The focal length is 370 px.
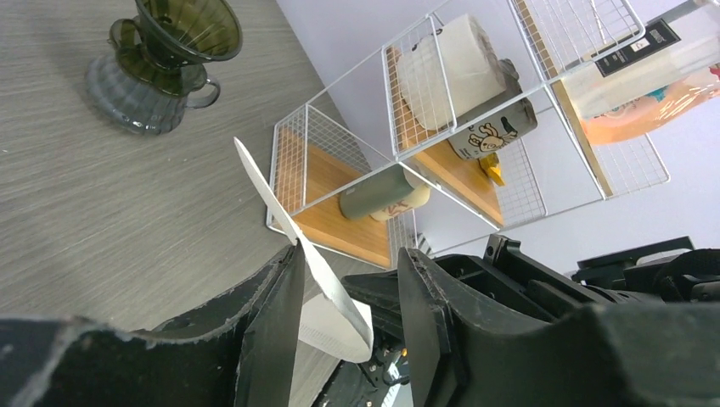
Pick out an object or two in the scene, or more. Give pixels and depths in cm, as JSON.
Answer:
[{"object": "table", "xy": [229, 110], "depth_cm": 57.5}]

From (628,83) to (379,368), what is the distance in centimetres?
54.6

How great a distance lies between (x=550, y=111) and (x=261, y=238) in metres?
0.580

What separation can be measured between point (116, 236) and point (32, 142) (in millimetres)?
119

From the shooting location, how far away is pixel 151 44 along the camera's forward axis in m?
0.355

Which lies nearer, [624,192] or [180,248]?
[180,248]

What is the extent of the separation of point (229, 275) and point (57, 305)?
181mm

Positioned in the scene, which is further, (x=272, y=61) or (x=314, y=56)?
(x=314, y=56)

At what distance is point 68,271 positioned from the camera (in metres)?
0.346

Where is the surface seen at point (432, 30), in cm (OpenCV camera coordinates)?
(9.2, -22.0, 46.2)

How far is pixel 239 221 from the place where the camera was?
51.8 centimetres

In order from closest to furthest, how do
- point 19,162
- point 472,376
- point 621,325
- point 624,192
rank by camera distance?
point 621,325
point 472,376
point 19,162
point 624,192

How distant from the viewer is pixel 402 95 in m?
0.469

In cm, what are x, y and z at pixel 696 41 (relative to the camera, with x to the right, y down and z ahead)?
(36.4, -17.6, 39.4)

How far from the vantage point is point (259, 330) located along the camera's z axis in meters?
0.083

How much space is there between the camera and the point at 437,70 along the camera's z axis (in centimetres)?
43.9

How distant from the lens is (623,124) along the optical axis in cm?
49.6

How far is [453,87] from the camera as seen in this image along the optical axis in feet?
1.431
